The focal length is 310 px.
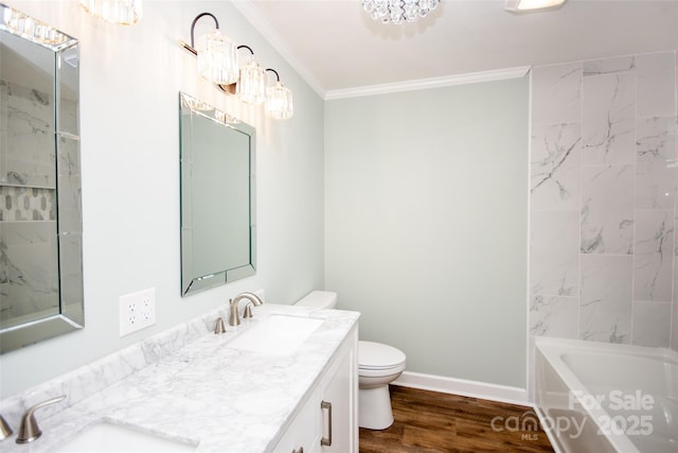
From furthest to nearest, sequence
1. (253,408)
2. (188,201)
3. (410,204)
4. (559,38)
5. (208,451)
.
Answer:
(410,204), (559,38), (188,201), (253,408), (208,451)

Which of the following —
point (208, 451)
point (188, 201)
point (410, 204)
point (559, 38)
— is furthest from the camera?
point (410, 204)

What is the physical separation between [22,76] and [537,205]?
104 inches

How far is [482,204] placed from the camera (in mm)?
2361

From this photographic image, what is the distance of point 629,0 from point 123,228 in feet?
8.00

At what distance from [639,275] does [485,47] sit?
1.83 meters

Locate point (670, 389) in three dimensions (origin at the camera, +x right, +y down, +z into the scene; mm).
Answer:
(2056, 1013, 1938)

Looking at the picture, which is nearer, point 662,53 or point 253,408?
point 253,408

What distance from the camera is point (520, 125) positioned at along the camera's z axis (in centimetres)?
229

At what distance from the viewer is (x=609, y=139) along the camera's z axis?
6.98 feet

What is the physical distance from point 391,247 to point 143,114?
6.41 ft

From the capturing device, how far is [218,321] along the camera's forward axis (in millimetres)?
1274

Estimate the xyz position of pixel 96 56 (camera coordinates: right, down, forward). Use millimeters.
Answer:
(-685, -480, 883)

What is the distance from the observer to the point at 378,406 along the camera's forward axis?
80.2 inches

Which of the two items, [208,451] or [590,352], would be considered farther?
[590,352]

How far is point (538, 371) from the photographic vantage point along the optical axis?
7.23 feet

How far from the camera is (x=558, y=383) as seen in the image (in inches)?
73.0

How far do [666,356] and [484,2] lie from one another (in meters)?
2.47

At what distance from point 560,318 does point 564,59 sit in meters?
1.80

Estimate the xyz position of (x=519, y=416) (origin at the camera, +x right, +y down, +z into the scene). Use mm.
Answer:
(1246, 1308, 2152)

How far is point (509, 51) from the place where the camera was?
202 centimetres

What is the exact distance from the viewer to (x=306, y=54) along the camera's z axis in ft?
6.75
